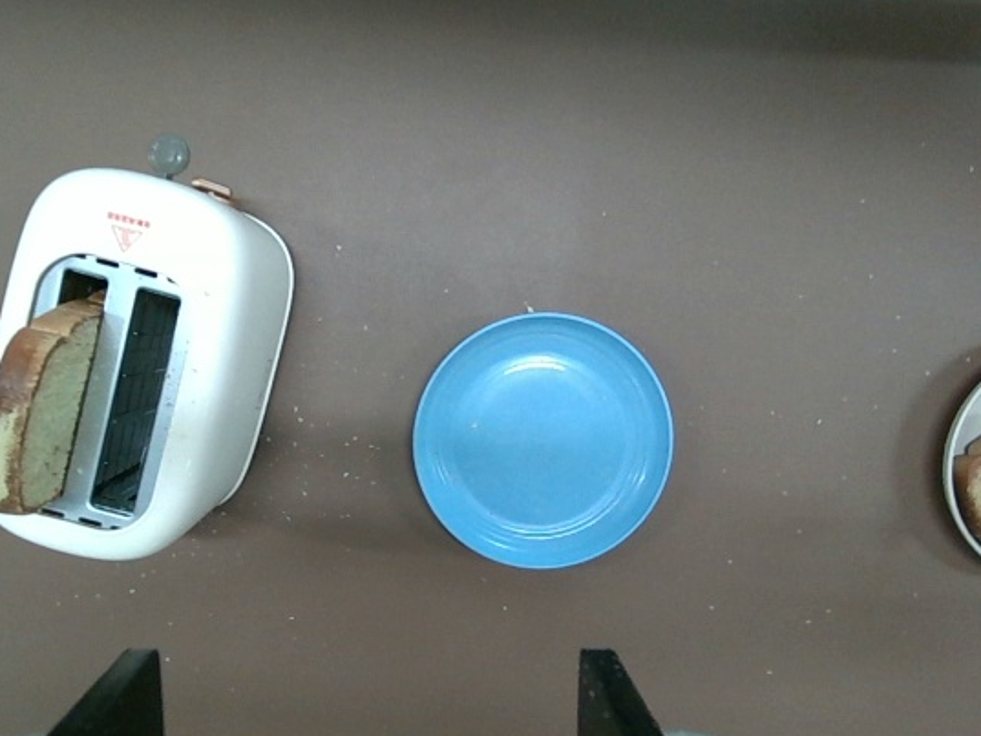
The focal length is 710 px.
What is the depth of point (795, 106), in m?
0.541
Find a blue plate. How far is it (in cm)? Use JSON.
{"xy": [543, 420], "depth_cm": 55.4}
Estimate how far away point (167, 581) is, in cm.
57.1
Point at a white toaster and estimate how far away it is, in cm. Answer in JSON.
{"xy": [194, 274], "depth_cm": 38.6}
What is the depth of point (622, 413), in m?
0.551
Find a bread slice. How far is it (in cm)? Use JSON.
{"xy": [42, 371], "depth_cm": 33.2}
